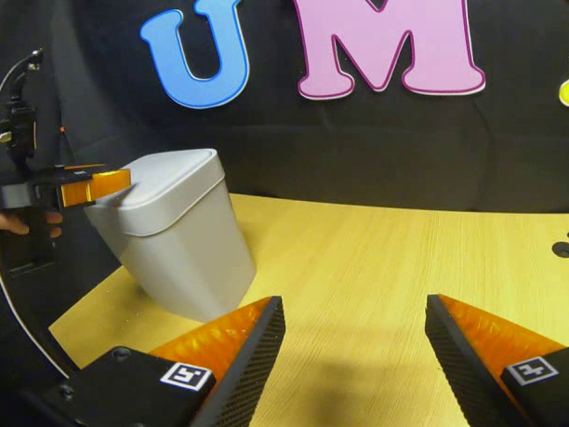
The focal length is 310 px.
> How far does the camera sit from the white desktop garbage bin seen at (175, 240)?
~39.7 cm
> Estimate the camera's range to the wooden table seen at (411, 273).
~50.6 cm
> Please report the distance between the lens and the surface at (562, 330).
~27.9 cm
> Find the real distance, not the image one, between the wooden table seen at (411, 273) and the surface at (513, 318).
~21.6 cm
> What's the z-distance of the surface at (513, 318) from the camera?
~34.6 cm
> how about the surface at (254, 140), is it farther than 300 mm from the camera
yes
